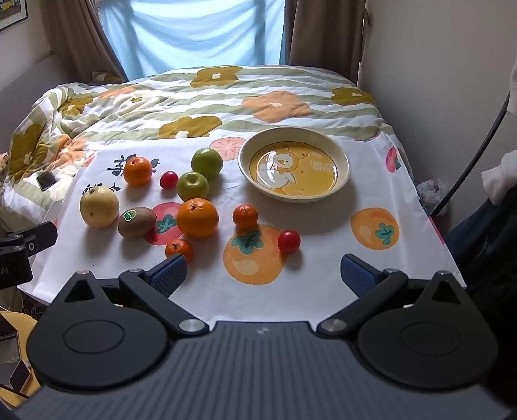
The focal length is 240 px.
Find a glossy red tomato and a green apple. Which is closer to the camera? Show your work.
Glossy red tomato: pixel (290, 239), depth ≈ 32.0 cm
Green apple: pixel (207, 162), depth ≈ 40.2 cm
Compare the depths: 32.0 < 40.2
Closer: glossy red tomato
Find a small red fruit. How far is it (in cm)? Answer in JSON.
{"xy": [169, 178], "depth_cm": 40.3}
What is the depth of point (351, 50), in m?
1.290
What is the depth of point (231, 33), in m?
1.370
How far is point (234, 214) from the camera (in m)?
0.351
